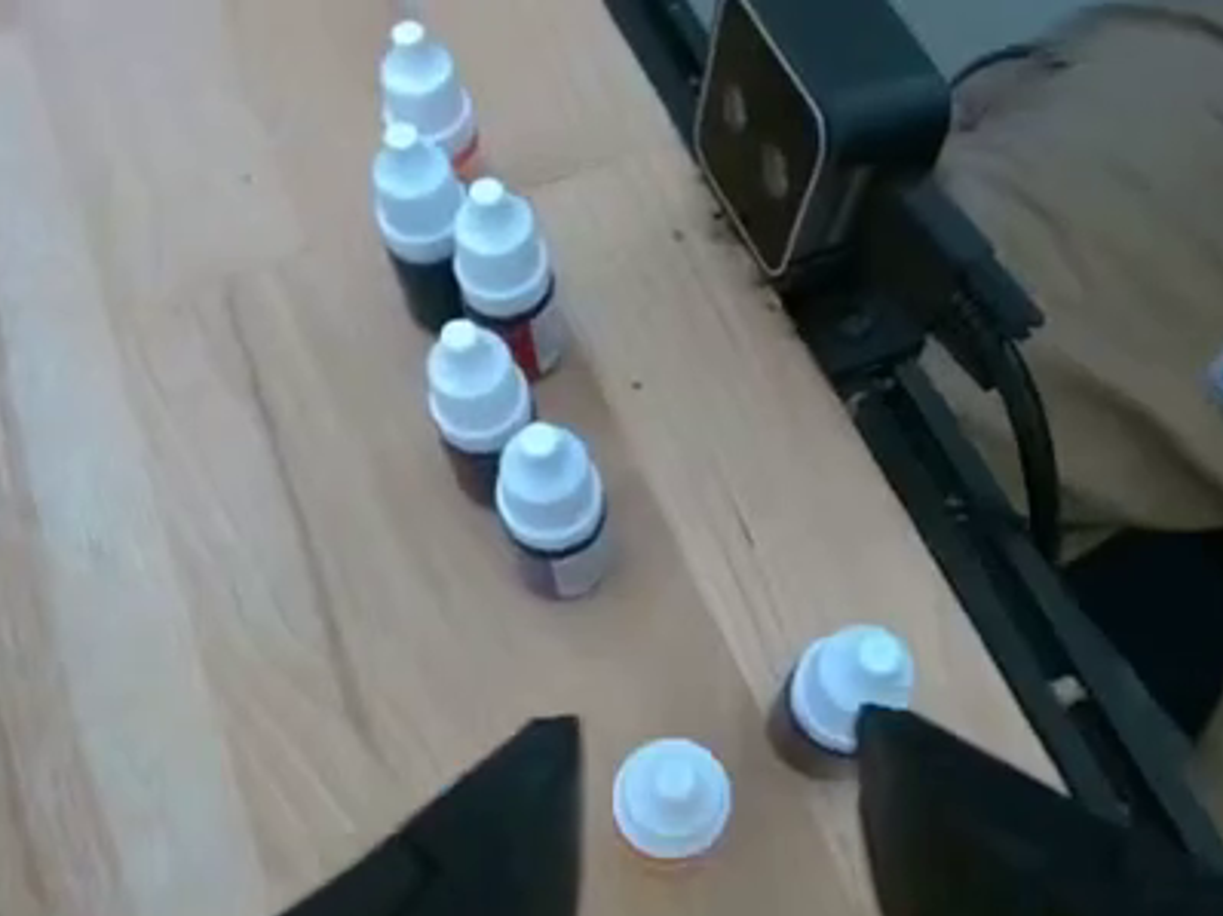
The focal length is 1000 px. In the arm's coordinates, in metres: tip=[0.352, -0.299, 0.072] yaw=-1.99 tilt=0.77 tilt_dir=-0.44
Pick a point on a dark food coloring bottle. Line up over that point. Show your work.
Dark food coloring bottle: pixel (547, 476)
Spot straight below the gripper: (688, 795)
Gap right in the image ~ -0.021 m
Gap up in the image ~ 0.047 m
Image right, in the arm's axes = (cos(yaw), sin(yaw)) = (cos(-1.99), sin(-1.99)) = (-0.407, -0.913)
Image up, in the arm's axes = (-sin(yaw), cos(yaw)) = (0.913, -0.407)
Move = gap right * image right + gap up * image up = -0.021 * (-0.407, -0.913) + 0.047 * (0.913, -0.407) = (0.051, 0.000) m
Target = tip + move = (0.352, -0.299) + (0.051, 0.000) = (0.403, -0.299) m
Distance to move = sqrt(0.051**2 + 0.000**2) = 0.051 m
Lined up already (within 0.02 m)? 0.051 >= 0.02, so no
